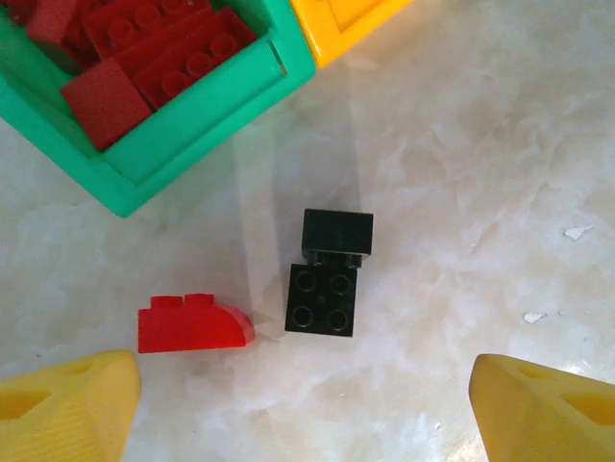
Now determine: the point at (531, 248) or the red brick near (193, 326), which is farther from the camera?
Answer: point at (531, 248)
Determine whether the black brick near (322, 301) is positioned at a distance of less than 100 millimetres from the camera.
Answer: no
Along the viewing direction, how far away is the point at (566, 379)? Give it in millimetres.
Answer: 76
quick check: the point at (129, 373) or the point at (160, 35) closer to cam?
Answer: point at (129, 373)
Quick check: how far is the black brick near (322, 301) from the red brick near (193, 326)? Give it in millimetres.
Answer: 59
